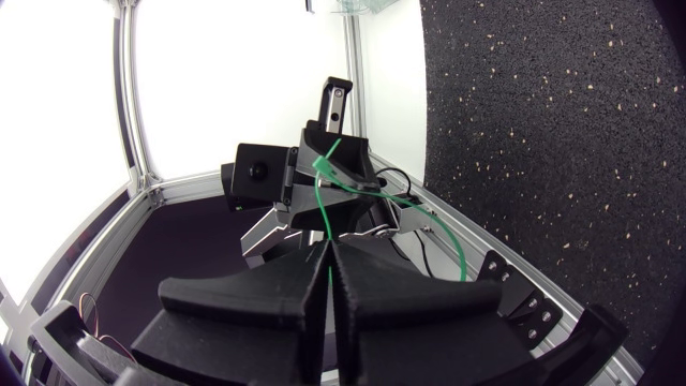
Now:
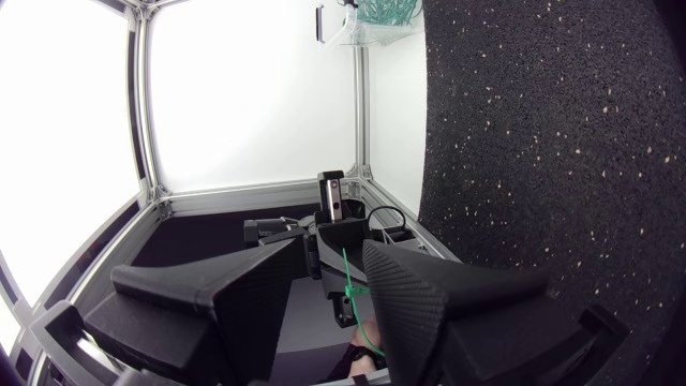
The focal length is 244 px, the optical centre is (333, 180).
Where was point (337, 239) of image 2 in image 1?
moved
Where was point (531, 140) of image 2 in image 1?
[540, 82]
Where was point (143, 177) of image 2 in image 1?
[132, 166]
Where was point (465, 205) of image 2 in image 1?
[476, 160]
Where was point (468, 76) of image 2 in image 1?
[468, 27]
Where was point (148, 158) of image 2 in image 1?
[137, 146]
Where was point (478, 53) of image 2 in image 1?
[476, 3]
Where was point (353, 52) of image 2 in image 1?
[343, 19]
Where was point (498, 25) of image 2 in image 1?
out of view
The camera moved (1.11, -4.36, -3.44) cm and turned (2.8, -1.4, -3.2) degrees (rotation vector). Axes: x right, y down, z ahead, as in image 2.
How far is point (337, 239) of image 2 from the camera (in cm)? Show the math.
Match in image 1: it moved, so can't triangulate
Depth by eye ≈ 20.9 cm
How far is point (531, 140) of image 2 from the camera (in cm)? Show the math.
Match in image 1: (540, 82)
Lens distortion: too large to triangulate
Depth by eye ≈ 22.2 cm
